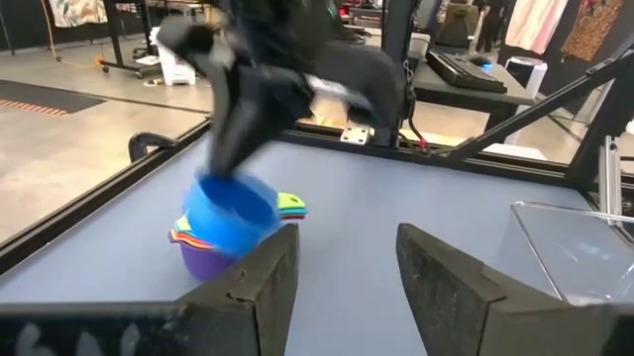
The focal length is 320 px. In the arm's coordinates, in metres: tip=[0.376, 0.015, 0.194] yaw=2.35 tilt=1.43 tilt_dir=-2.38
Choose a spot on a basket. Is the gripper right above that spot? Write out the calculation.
Basket: pixel (585, 246)
Spot straight below the gripper: below the picture
Error right in the picture ≈ 0.333 m
Error up in the picture ≈ 0.218 m
Picture right, in the arm's axes = (cos(yaw), sin(yaw)) = (cos(2.35), sin(2.35)) = (-0.703, 0.711)
Picture up, in the arm's axes = (-sin(yaw), cos(yaw)) = (-0.711, -0.703)
Move = error right × picture right + error up × picture up = 0.333 × (-0.703, 0.711) + 0.218 × (-0.711, -0.703) = (-0.389, 0.084) m
New position = tip + move = (0.376, 0.015) + (-0.389, 0.084) = (-0.013, 0.099) m
Length of the move = √((-0.389)² + 0.084²) = 0.398 m
Lined up (within 0.02 m)? 0.398 ≥ 0.02, so no
